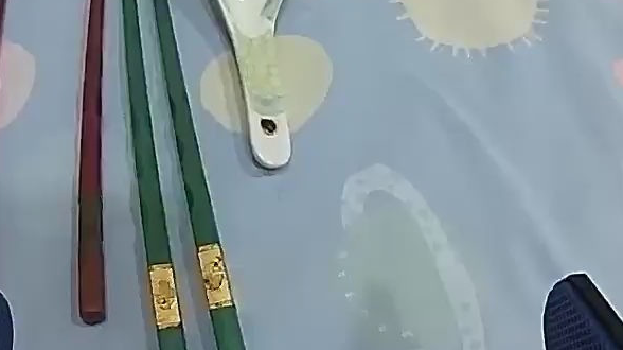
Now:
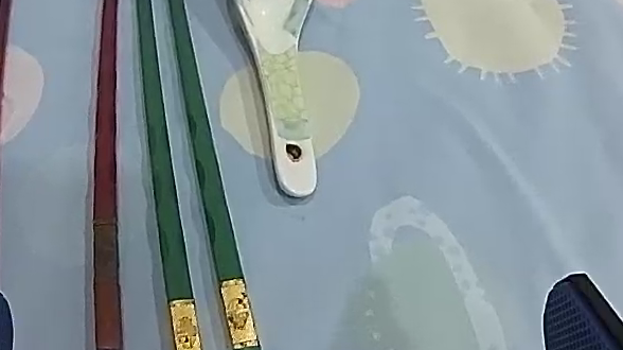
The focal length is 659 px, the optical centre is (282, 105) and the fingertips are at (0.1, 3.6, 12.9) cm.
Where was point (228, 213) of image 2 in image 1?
[206, 185]
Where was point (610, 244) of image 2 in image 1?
[585, 210]
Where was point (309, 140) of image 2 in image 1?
[284, 115]
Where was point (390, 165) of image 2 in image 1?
[363, 138]
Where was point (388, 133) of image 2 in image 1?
[361, 107]
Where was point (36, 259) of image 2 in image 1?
[26, 234]
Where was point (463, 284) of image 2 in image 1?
[434, 246]
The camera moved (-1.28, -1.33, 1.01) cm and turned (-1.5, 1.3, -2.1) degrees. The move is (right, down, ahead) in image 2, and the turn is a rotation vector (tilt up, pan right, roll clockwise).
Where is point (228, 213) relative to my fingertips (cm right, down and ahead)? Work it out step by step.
In image 1: (206, 185)
Lens distortion: small
Corrected for the turn = (206, 185) rotated by (1.5, -1.3, 2.1) degrees = (188, 165)
Parallax in y = 165 - 213 = -48 px
Pixels from centre = 165 - 105 = 60 px
Depth = (focal length * move down - pixels from centre * move ahead) / parallax = (659 * (-1.33) - 60 * 1.01) / (-48) = (-876.47 - 60.6) / (-48) = -937.07 / (-48) = 19.5 cm
Right of the camera = (x - centre x) * depth / focal length = (228 - 282) * 19.5 / 659 = -1.6 cm
Down from the camera = (y - centre y) * depth / focal length = (213 - 105) * 19.5 / 659 = 3.2 cm
Offset = (right, down, depth) - fingertips = (-1.6, 3.2, 19.5) - (0.1, 3.6, 12.9) = (-1.7, -0.4, 6.6) cm
Between the fingers? no
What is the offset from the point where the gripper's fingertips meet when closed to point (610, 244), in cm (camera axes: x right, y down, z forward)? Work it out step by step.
In image 1: (585, 210)
Lens distortion: too large to triangulate
Depth by eye ≈ 18.8 cm
Right of the camera ≈ 10.5 cm
Down from the camera ≈ 4.4 cm
Offset = (right, down, depth) - fingertips = (10.5, 4.4, 18.8) - (0.1, 3.6, 12.9) = (10.4, 0.8, 5.9) cm
Between the fingers? no
